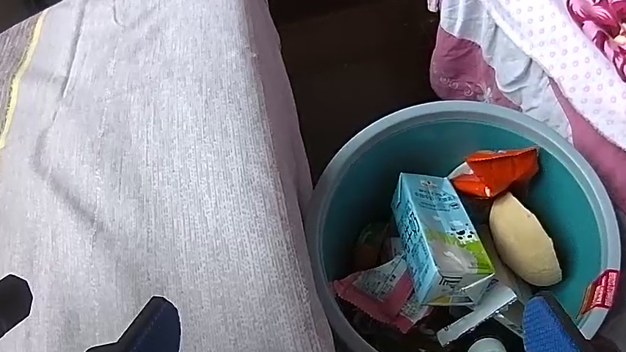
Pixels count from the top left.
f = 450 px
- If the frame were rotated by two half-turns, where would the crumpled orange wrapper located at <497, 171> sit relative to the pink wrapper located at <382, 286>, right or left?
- right
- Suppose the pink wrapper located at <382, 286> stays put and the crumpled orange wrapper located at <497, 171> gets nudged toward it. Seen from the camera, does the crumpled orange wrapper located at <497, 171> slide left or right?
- left
